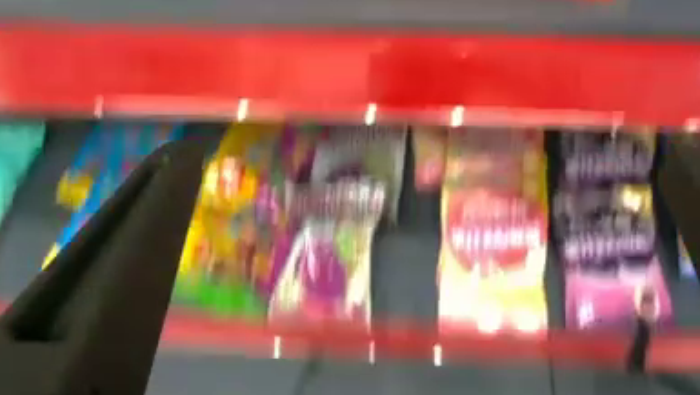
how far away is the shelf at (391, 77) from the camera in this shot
25.8 centimeters
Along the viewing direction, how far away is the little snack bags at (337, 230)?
63.3 centimeters
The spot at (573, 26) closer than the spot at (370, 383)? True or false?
true
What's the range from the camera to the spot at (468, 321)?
60.5 centimeters
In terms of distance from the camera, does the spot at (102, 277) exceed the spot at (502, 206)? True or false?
false
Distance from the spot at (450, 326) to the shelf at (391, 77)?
40.4 centimeters
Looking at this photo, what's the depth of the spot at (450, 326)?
60.8 centimeters
